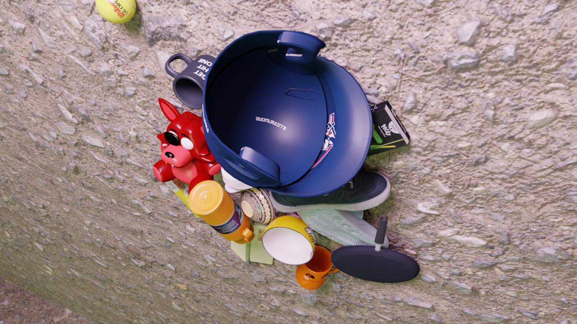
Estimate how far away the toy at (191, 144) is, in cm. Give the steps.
Opposite edges: (159, 98), (190, 190)
Physical size across the line of sight ≈ 21.3 cm
Size in the image = √((190 - 159)² + (190 - 98)²) = 97 px
Focal length ≈ 410 px
Distance = focal length · physical size / size in the image = 410 · 21.3 / 97 = 90.0 cm
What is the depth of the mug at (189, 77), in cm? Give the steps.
Opposite edges: (199, 55), (199, 109)
Physical size across the line of sight ≈ 9.8 cm
Size in the image = 109 - 55 = 54 px
Distance = focal length · physical size / size in the image = 410 · 9.8 / 54 = 74.4 cm
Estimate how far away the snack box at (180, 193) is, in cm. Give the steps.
Opposite edges: (166, 182), (189, 207)
Physical size across the line of sight ≈ 8.9 cm
Size in the image = √((189 - 166)² + (207 - 182)²) = 34 px
Distance = focal length · physical size / size in the image = 410 · 8.9 / 34 = 107.3 cm
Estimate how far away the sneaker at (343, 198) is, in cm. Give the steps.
Opposite edges: (275, 209), (389, 180)
Physical size across the line of sight ≈ 21.5 cm
Size in the image = √((389 - 275)² + (209 - 180)²) = 118 px
Distance = focal length · physical size / size in the image = 410 · 21.5 / 118 = 74.7 cm
